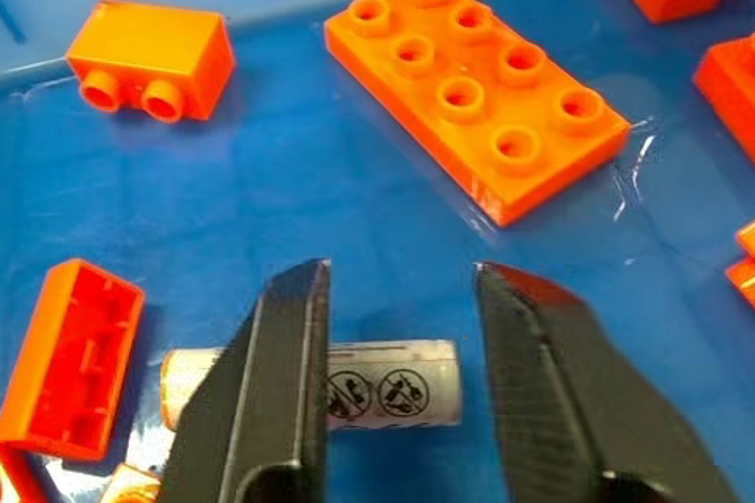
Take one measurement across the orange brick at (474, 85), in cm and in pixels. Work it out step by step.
True size ≈ 3.2 cm
Edge pixels: (416, 141), (523, 38)
Size in pixels = √((523 − 416)² + (141 − 38)²) = 149 px
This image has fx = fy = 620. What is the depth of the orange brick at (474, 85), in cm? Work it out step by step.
Distance from the camera = focal length × true size ÷ size in pixels = 620 × 3.2 ÷ 149 = 13.3 cm
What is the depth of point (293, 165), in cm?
14.7
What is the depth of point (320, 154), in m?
0.148
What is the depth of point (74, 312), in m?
0.116
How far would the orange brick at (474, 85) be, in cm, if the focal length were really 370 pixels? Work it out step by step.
Distance from the camera = focal length × true size ÷ size in pixels = 370 × 3.2 ÷ 149 = 7.9 cm
